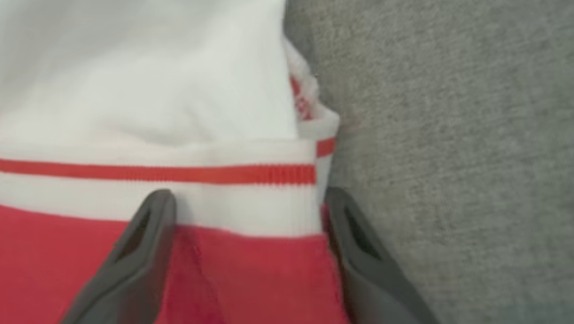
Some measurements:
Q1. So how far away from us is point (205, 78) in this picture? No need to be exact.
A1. 11 cm

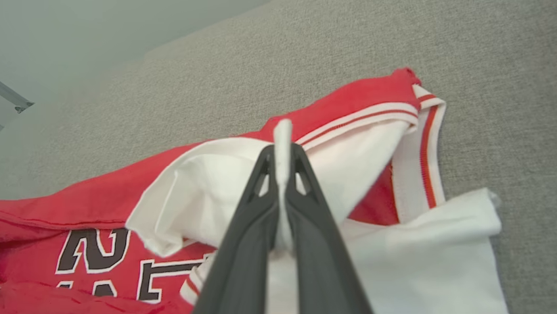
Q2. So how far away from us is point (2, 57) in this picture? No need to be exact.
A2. 85 cm

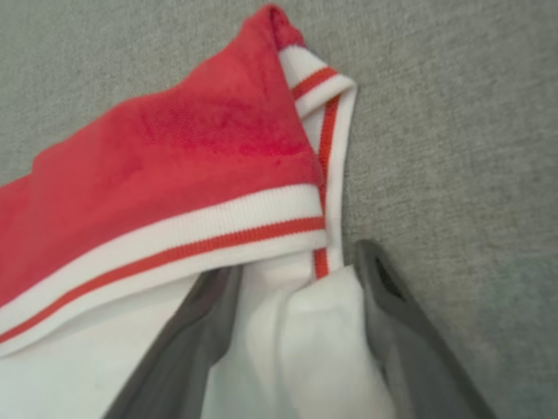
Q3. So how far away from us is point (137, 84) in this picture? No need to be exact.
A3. 13 cm

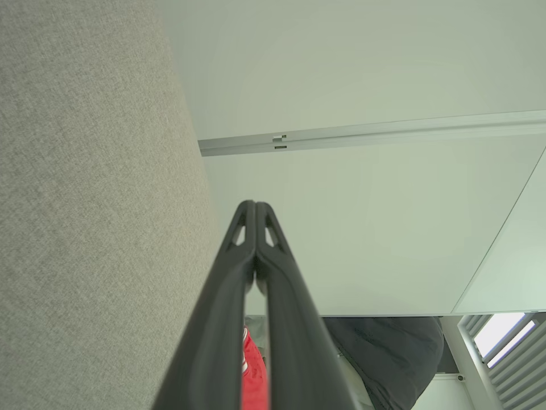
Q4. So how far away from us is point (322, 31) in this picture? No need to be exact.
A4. 58 cm

